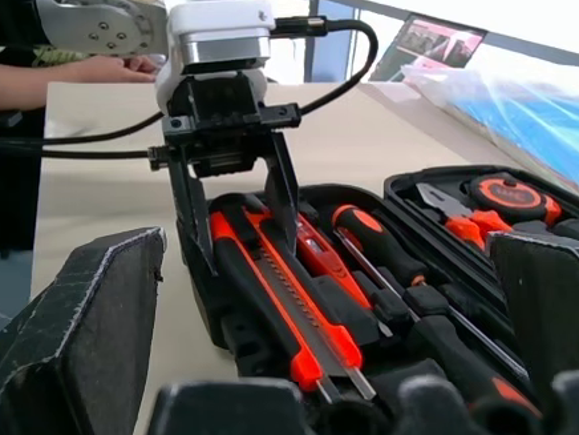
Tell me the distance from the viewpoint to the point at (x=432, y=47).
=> about 108.5 centimetres
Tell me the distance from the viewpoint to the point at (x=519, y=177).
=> about 42.7 centimetres
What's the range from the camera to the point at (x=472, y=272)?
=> about 28.6 centimetres
